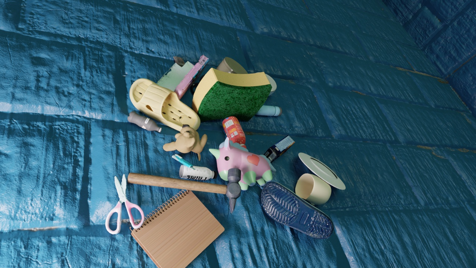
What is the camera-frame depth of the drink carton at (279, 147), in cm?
125.4
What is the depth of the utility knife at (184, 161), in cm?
102.7
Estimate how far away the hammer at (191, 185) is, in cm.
97.6
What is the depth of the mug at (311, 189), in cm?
119.5
